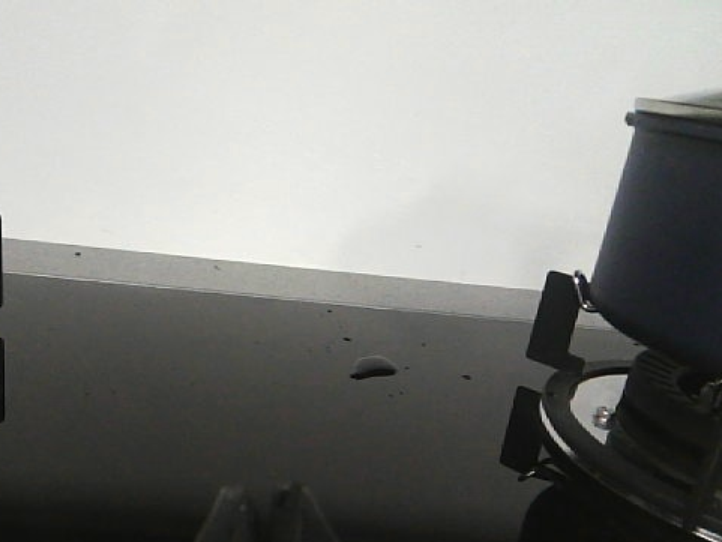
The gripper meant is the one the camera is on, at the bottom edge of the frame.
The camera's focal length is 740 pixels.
what's the forward distance to the pot near <679, 224> from the fingertips along the tool axis
I need it in cm. Return JSON.
Answer: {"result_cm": 17.4}
For alignment with the pot near <679, 224>, is a left correction of the hand required? Return JSON.
Answer: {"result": false}
Estimate the vertical offset, in the gripper's own frame, from the end-effector axis to the pot near <679, 224>. I need it in cm. Return JSON. Count down as positive.
Answer: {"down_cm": -1.2}
